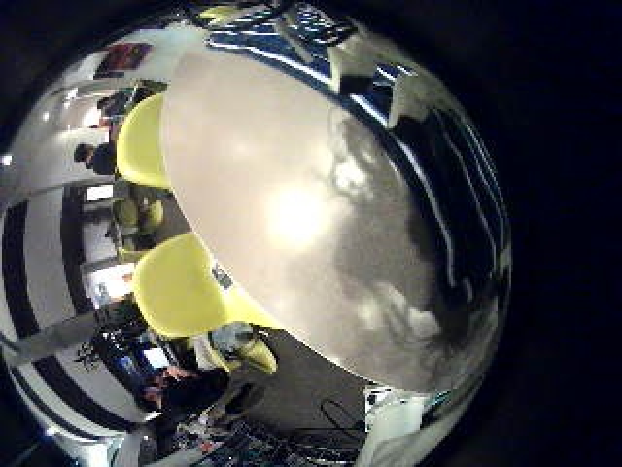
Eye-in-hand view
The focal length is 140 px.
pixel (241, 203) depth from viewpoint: 11.7 cm
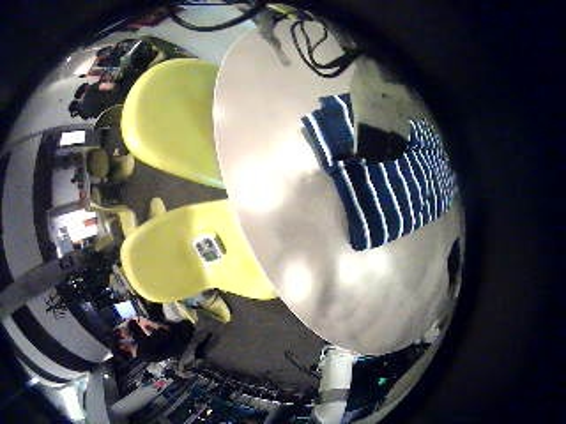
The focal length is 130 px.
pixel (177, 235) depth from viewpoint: 64.6 cm
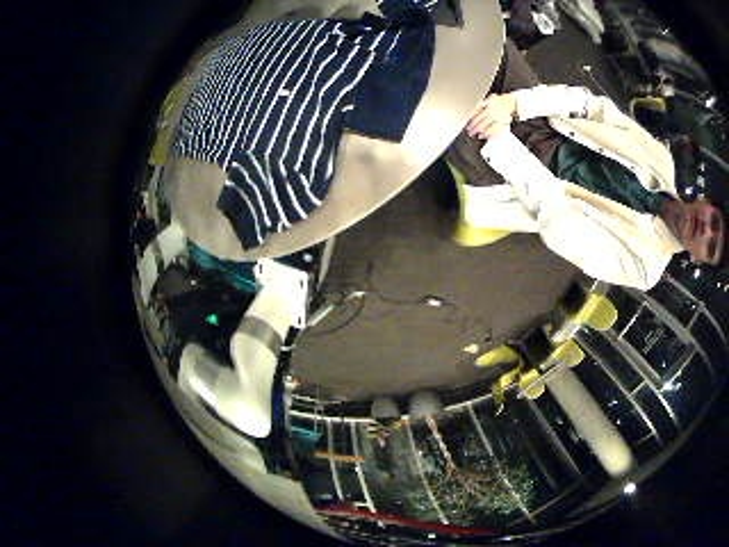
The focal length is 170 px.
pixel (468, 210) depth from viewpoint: 58.9 cm
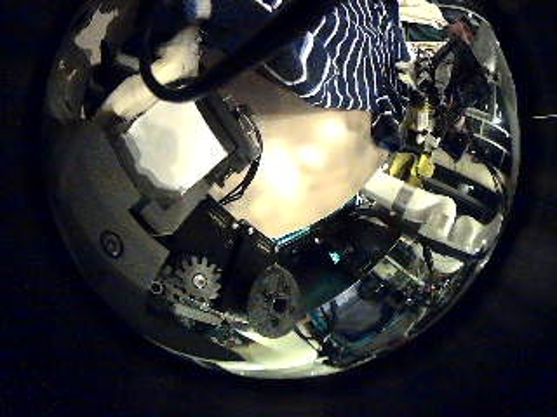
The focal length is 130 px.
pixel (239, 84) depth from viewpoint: 11.9 cm
